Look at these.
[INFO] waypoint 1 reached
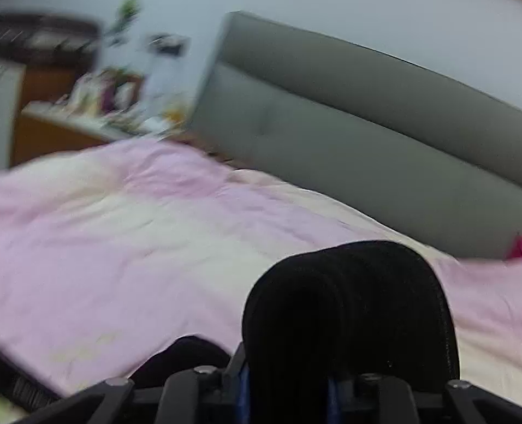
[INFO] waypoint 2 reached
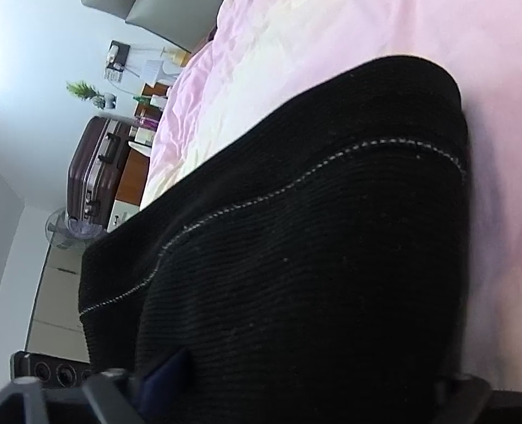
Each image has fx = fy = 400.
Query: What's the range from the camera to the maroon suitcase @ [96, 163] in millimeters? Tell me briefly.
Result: 1912 mm.
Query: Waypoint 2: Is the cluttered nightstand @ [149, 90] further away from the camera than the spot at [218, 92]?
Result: yes
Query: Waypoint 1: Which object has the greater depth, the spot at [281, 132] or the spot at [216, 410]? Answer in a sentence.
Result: The more distant is the spot at [281, 132].
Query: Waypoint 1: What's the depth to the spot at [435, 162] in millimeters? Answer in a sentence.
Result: The depth is 1157 mm.
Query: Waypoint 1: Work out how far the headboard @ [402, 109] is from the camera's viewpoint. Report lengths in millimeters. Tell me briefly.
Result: 1211 mm.
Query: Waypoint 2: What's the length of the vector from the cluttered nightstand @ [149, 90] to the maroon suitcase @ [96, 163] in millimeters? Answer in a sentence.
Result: I get 446 mm.
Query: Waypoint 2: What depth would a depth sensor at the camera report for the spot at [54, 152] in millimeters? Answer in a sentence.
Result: It's about 2387 mm away.
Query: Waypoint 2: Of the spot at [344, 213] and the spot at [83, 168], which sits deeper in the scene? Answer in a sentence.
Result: It would be the spot at [83, 168].
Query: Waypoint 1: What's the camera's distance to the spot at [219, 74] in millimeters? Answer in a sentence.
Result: It's 1467 mm away.
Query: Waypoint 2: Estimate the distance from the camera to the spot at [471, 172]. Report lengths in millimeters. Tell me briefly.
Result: About 129 mm from the camera.
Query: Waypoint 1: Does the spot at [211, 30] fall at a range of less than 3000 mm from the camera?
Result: yes
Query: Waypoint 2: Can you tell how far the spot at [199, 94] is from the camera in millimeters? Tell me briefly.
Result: Depth: 813 mm.
